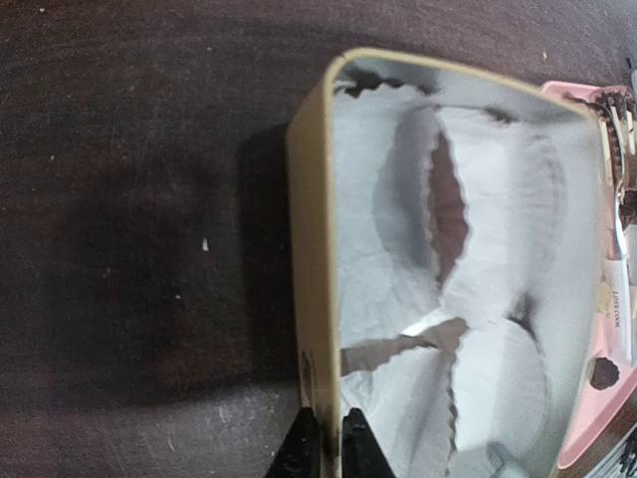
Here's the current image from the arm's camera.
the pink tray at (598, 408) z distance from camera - 226mm
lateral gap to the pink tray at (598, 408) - Right by 261mm
